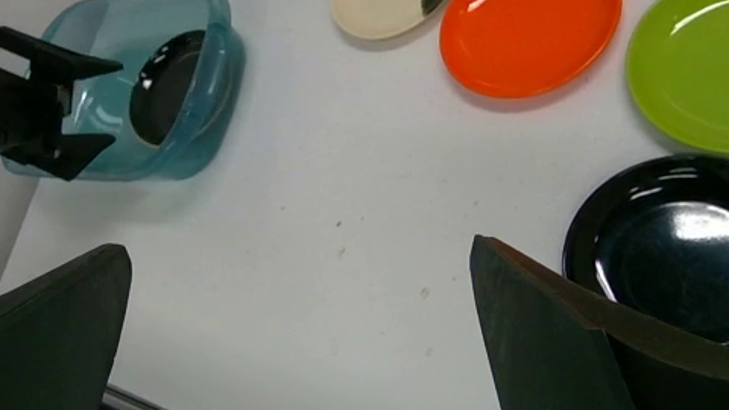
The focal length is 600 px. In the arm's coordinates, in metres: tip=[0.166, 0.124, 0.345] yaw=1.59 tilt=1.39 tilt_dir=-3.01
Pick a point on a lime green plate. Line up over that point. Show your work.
Lime green plate: at (717, 49)
Spot straight below the gripper: (580, 396)
Offset right in the picture ≈ 0.139 m
Offset up in the picture ≈ 0.218 m
Picture right, in the arm's axes = (cos(yaw), sin(yaw)) = (cos(1.59), sin(1.59)) = (-0.019, 1.000)
Picture up, in the arm's axes = (-sin(yaw), cos(yaw)) = (-1.000, -0.019)
Move = offset right × picture right + offset up × picture up = 0.139 × (-0.019, 1.000) + 0.218 × (-1.000, -0.019) = (-0.221, 0.135) m
Target = tip + move = (0.166, 0.124) + (-0.221, 0.135) = (-0.055, 0.259) m
Distance to move = √((-0.221)² + 0.135²) = 0.259 m
Lined up already (within 0.02 m)? 0.259 ≥ 0.02, so no
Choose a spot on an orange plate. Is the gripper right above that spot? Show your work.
Orange plate: at (535, 15)
Spot straight below the gripper: (580, 396)
Offset right in the picture ≈ 0.027 m (measured parallel to the ground, though from here the point appears left of the landing spot)
Offset up in the picture ≈ 0.304 m
Picture right, in the arm's axes = (cos(yaw), sin(yaw)) = (cos(1.59), sin(1.59)) = (-0.019, 1.000)
Picture up, in the arm's axes = (-sin(yaw), cos(yaw)) = (-1.000, -0.019)
Move = offset right × picture right + offset up × picture up = 0.027 × (-0.019, 1.000) + 0.304 × (-1.000, -0.019) = (-0.305, 0.021) m
Target = tip + move = (0.166, 0.124) + (-0.305, 0.021) = (-0.139, 0.145) m
Distance to move = √((-0.305)² + 0.021²) = 0.306 m
Lined up (within 0.02 m)? 0.306 ≥ 0.02, so no
